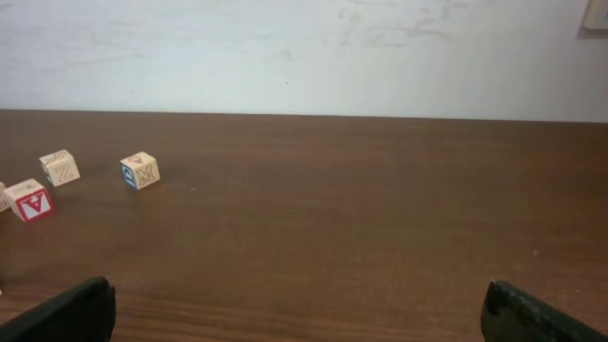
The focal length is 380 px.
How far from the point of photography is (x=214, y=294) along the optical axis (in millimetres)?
314

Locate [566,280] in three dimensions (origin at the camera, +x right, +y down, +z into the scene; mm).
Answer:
(221, 92, 327)

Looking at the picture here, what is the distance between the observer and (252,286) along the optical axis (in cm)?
32.2

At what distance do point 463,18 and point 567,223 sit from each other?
312 mm

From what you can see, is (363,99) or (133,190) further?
(363,99)

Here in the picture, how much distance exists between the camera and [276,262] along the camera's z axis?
1.132ft

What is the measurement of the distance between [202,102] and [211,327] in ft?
1.44

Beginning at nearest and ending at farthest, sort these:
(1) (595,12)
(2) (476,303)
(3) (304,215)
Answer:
(2) (476,303), (3) (304,215), (1) (595,12)

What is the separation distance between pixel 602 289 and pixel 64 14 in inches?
29.77

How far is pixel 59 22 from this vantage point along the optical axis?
586 millimetres

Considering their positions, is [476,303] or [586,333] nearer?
[586,333]

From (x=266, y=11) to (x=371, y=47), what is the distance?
165 mm

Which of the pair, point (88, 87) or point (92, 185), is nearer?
point (92, 185)

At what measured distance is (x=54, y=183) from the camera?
448mm

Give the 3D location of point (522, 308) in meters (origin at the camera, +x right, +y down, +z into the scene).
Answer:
(0.046, 0.029, 0.081)

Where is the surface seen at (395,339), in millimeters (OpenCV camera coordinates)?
(66, 121, 279)

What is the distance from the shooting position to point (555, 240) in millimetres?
371

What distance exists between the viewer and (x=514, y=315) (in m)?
0.08

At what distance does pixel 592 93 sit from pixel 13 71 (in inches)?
37.20

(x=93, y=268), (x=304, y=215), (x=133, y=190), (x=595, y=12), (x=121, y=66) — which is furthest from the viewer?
(x=121, y=66)

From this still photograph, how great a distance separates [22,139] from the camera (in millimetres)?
566

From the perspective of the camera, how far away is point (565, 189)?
0.45m

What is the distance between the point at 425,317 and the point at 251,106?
44.7 centimetres
